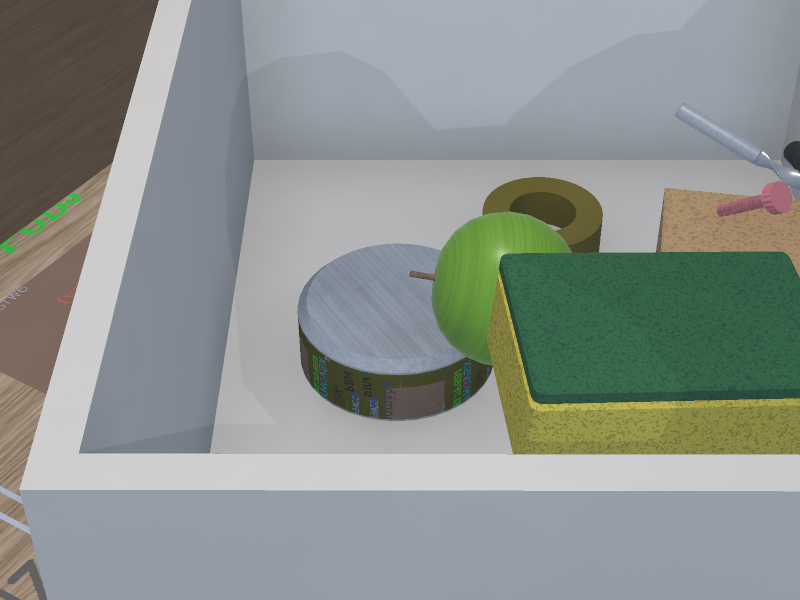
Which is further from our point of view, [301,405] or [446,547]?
[301,405]

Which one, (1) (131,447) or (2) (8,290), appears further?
(2) (8,290)

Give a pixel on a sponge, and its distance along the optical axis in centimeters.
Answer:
(648,352), 43.1 centimeters

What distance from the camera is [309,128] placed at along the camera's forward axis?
739mm

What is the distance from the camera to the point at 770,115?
0.732 metres

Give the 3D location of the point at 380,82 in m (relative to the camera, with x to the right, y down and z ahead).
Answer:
(-0.010, -0.109, 0.722)

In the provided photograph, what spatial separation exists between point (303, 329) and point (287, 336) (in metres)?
0.046

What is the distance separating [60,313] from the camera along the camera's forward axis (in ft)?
2.171

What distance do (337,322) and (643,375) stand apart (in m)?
0.200

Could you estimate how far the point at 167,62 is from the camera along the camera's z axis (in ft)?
1.650

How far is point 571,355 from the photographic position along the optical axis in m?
0.427

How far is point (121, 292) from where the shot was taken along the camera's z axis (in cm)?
40.9

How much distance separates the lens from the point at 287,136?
74.3cm

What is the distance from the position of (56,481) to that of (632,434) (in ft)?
0.572

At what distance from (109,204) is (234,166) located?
0.234 metres

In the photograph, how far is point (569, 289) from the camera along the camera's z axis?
450mm

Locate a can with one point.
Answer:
[382,337]

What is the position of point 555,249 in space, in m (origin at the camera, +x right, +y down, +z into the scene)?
(0.060, -0.019, 0.550)

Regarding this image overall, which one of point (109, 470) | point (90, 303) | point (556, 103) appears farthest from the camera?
point (556, 103)
